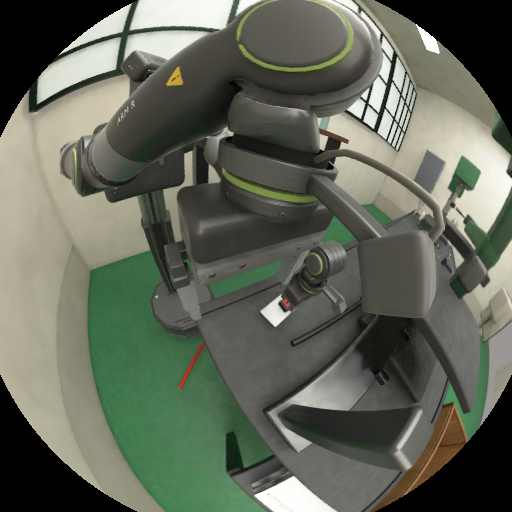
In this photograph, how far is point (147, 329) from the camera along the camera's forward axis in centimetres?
116.4

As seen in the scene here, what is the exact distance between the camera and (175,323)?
1.034 meters

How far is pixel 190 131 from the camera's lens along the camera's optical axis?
0.075 metres

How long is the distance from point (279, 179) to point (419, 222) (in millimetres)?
3263

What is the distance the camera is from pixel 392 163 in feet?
10.548

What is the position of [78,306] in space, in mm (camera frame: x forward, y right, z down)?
(925, -1689, 481)

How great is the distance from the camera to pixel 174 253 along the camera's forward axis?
0.103 metres

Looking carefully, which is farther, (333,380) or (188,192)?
(333,380)

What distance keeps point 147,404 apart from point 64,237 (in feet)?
5.576

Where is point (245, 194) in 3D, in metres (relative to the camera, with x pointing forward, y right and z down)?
(0.077, -0.005, -0.029)

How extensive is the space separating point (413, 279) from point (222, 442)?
148.8 cm

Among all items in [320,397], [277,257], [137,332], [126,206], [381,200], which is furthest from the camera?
[381,200]

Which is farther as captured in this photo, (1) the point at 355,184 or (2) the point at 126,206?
(1) the point at 355,184

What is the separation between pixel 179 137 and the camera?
0.261ft

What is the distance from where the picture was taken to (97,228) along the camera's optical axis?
117.4 centimetres

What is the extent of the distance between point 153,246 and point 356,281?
1091mm

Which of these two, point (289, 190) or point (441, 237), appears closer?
point (289, 190)

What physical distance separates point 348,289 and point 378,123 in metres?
3.376

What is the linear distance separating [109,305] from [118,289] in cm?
20.3

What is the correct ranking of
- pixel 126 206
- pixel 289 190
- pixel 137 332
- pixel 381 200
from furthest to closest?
pixel 381 200
pixel 126 206
pixel 137 332
pixel 289 190

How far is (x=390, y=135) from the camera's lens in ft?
7.470

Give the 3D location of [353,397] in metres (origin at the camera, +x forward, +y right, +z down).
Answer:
(0.333, 0.301, 0.437)

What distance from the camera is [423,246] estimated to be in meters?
0.027
